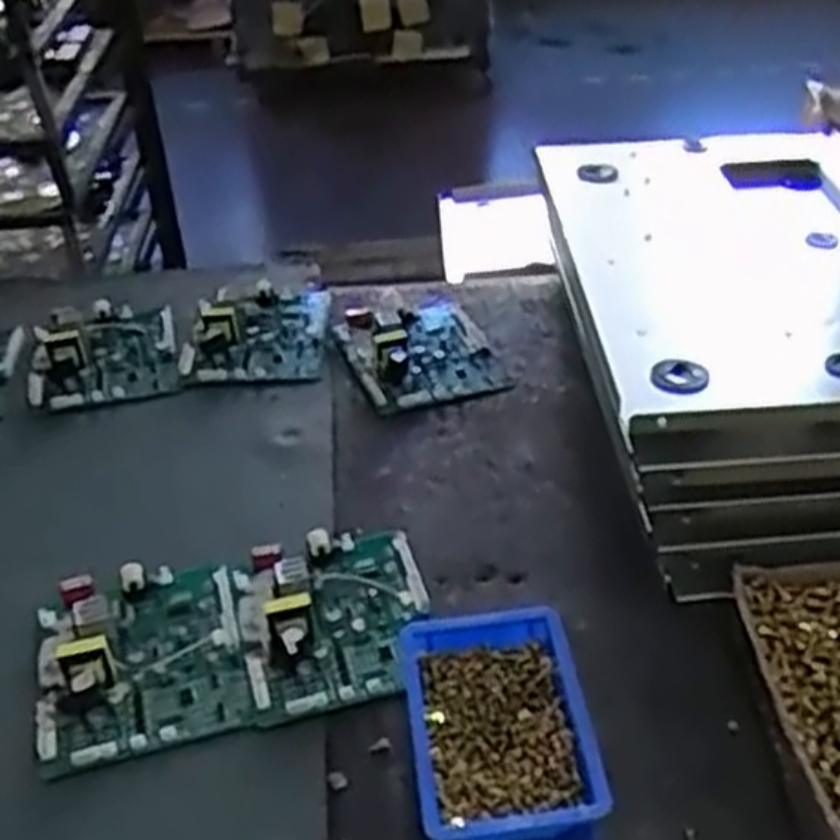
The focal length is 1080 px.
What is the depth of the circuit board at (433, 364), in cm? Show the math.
Endpoints: (332, 328), (512, 386)
Real size ≈ 17.3 cm
Size in pixels = √((512 - 332)² + (386 - 328)²) = 189 px
Distance = focal length × real size / size in pixels = 1080 × 17.3 / 189 = 98.9 cm
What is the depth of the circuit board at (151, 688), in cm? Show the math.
Endpoints: (33, 718), (246, 659)
Real size ≈ 14.0 cm
Size in pixels = √((246 - 33)² + (718 - 659)²) = 221 px
Distance = focal length × real size / size in pixels = 1080 × 14.0 / 221 = 68.4 cm
